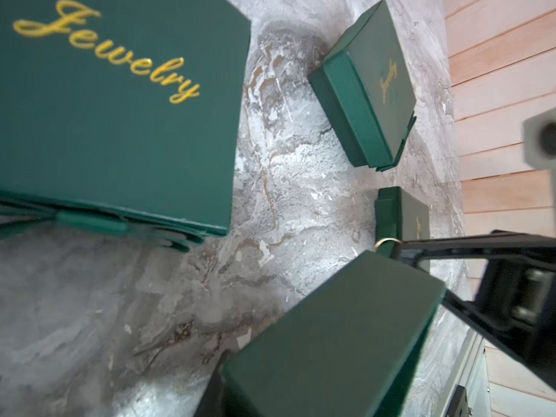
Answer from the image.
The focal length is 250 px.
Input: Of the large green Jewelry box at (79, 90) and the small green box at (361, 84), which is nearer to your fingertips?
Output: large green Jewelry box
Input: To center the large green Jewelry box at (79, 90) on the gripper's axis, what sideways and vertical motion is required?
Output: 4.7 cm left, 8.6 cm up
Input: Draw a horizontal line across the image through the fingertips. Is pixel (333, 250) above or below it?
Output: above
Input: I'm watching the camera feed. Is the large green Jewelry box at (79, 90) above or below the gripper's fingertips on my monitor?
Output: above
